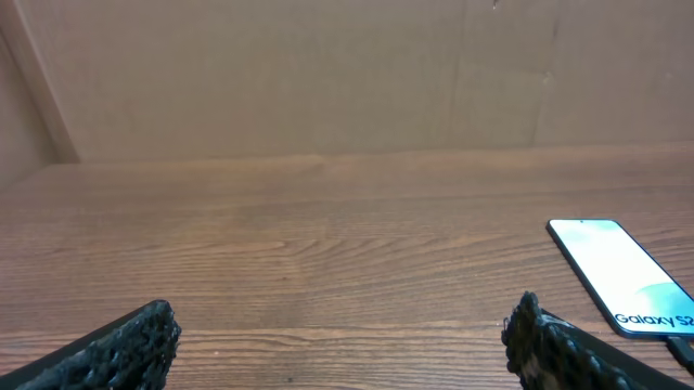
> How far forward is the phone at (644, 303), measured from the fingertips along where the gripper points?
approx. 15.5 cm
> Tell me whether the phone is left or right of the end effector.
right
